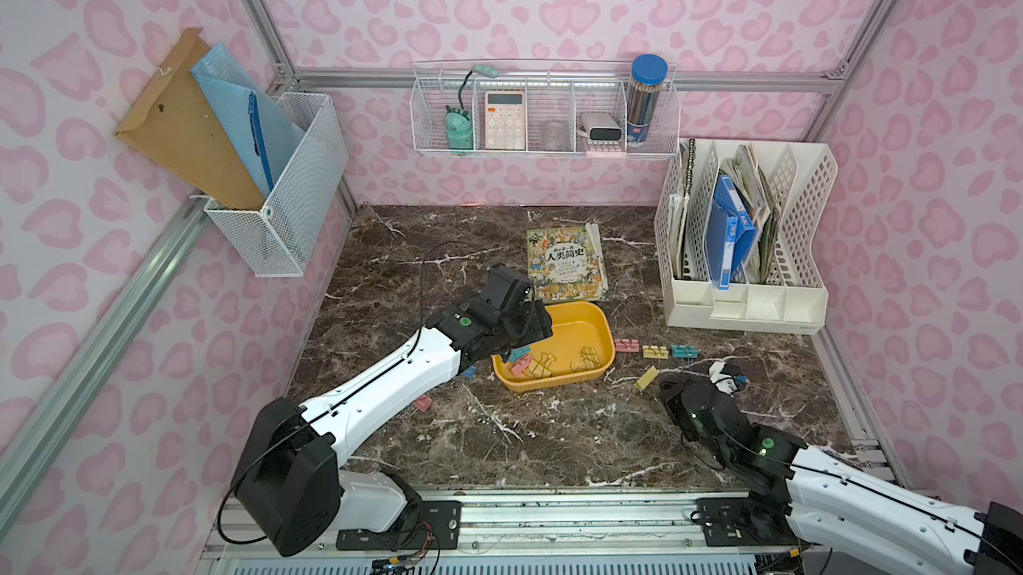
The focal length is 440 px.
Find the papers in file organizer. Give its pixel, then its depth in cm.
(747, 172), 93.9 cm
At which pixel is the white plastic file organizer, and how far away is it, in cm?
(739, 221), 87.9 cm
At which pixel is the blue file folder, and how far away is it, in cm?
(731, 230), 88.2 cm
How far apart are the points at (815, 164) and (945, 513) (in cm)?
73.1
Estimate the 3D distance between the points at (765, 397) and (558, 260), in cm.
53.4
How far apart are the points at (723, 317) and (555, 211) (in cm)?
50.6
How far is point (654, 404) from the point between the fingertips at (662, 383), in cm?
5.6
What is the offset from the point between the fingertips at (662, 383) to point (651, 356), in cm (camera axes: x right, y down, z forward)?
-0.2, -3.2, 7.5
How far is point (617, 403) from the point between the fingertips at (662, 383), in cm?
9.9
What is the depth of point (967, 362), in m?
0.72
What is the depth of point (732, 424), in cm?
63.0
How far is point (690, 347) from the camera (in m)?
0.96
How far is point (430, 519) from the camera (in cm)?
75.3
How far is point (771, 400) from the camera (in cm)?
88.4
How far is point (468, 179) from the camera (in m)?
1.20
